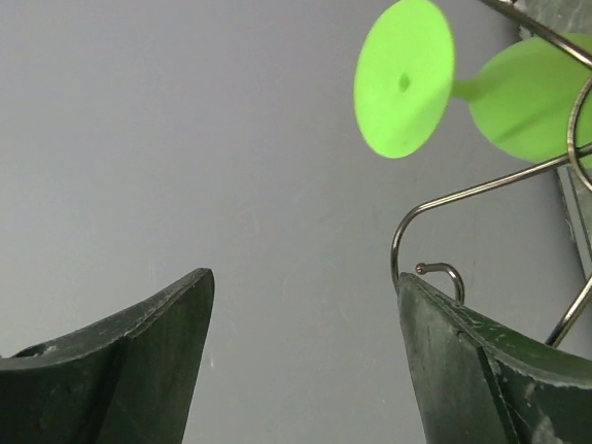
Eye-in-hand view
| depth reading for the point at <493, 43> | 20.9 inches |
| nearest to cam (the point at <351, 354>|the point at <274, 28>) | the point at <351, 354> |
| sensor-to-point at <270, 137> distance | 14.3 inches |
| the point at <195, 57> depth estimate | 14.1 inches |
